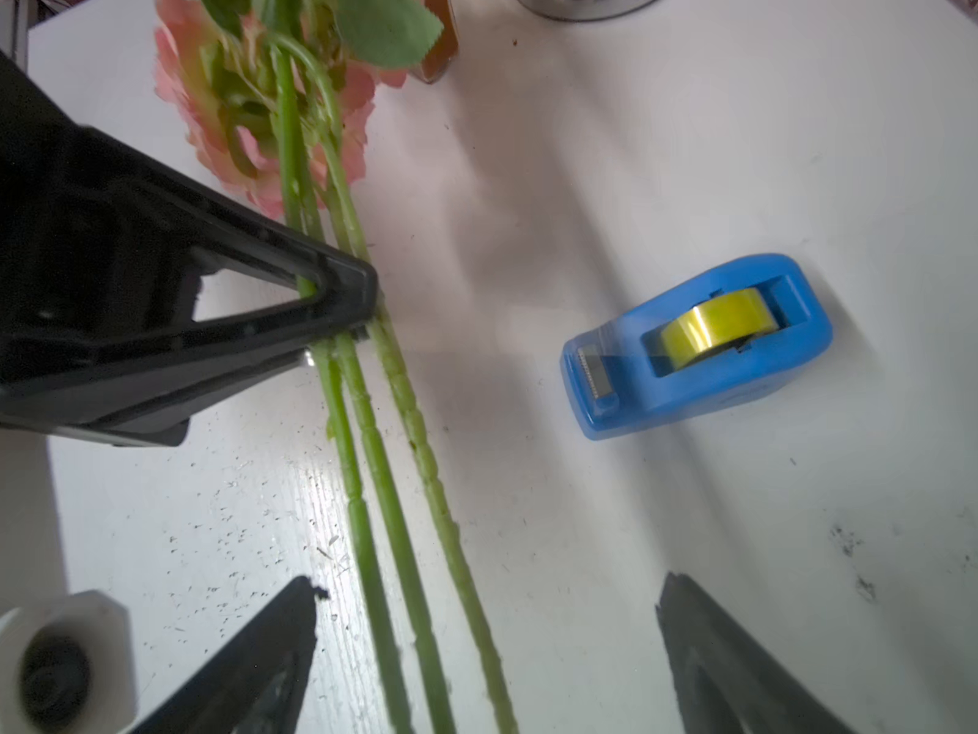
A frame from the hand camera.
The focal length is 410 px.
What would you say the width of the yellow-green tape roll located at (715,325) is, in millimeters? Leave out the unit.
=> 21
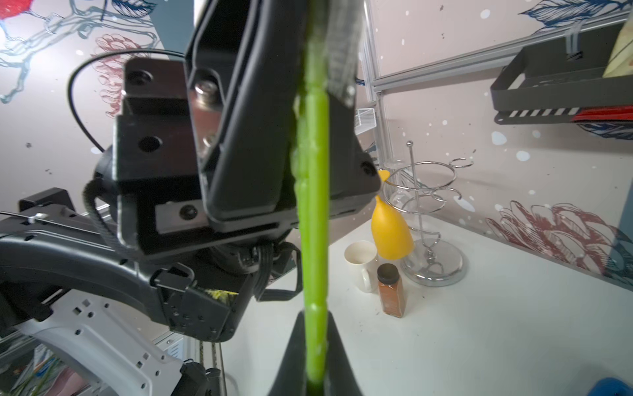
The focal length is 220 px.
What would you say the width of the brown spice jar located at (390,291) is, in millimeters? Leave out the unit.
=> 49
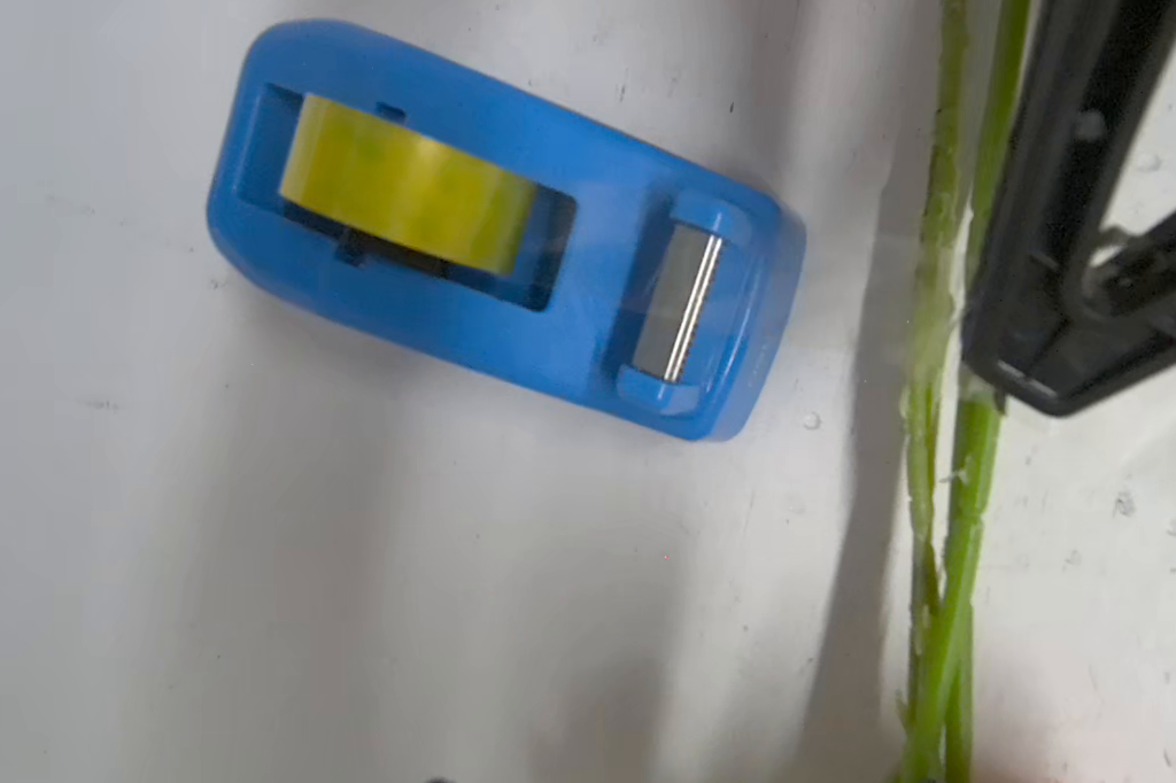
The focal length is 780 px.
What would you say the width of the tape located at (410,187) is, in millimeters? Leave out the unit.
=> 19
